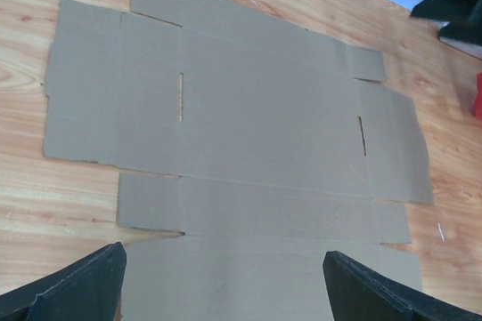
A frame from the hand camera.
How far would my fingertips travel in a straight line to get to the cardboard at pixel [192, 206]? Use meters. Round it. Leave out the unit.
0.20

